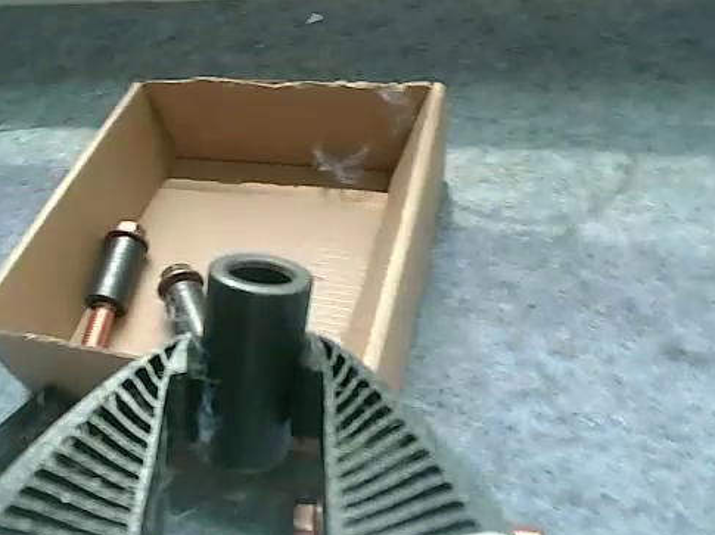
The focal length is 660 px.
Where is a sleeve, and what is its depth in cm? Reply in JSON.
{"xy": [257, 314], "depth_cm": 10.2}
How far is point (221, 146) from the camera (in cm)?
34.6
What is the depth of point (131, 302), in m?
0.295
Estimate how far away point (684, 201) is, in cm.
27.9
